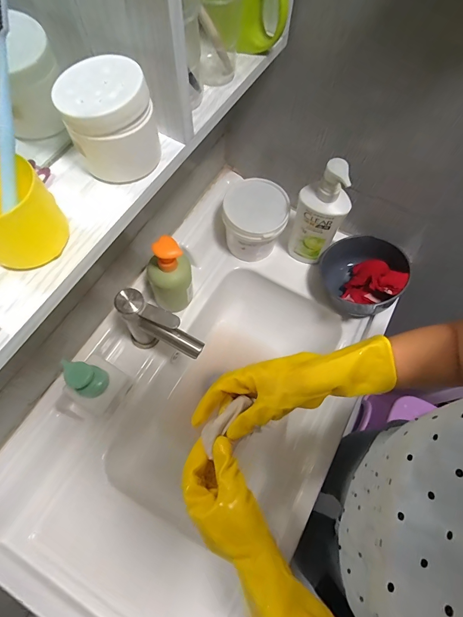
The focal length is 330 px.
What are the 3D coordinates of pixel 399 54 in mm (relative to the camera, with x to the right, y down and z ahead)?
(230, -349, 446)

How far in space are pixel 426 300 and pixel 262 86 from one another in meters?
0.55

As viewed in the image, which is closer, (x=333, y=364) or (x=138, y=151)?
(x=138, y=151)

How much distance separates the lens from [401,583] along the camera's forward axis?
233 millimetres

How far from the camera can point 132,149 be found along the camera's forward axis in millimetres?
327

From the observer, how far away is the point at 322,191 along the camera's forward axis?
53.0cm

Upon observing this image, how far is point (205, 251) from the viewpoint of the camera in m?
0.70

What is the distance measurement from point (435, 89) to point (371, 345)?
1.258 ft

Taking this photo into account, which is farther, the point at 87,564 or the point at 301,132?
the point at 301,132

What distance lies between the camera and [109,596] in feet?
1.61

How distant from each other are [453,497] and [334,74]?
1.860 ft

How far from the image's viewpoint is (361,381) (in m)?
0.39

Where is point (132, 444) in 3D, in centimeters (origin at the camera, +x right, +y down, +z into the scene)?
(-17.7, 24.5, 60.3)

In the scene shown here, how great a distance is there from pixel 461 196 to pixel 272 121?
0.35m

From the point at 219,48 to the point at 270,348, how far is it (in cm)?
55.6

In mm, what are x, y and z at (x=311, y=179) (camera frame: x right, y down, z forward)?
(166, -267, 680)

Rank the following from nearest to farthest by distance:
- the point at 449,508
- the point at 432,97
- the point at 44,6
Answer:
the point at 449,508, the point at 44,6, the point at 432,97

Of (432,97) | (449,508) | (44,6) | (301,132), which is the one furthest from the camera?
(301,132)

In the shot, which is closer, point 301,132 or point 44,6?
point 44,6

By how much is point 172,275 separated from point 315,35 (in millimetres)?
405

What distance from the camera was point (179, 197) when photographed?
0.73 meters

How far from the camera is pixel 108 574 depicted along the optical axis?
50.6 cm

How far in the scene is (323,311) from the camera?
686mm
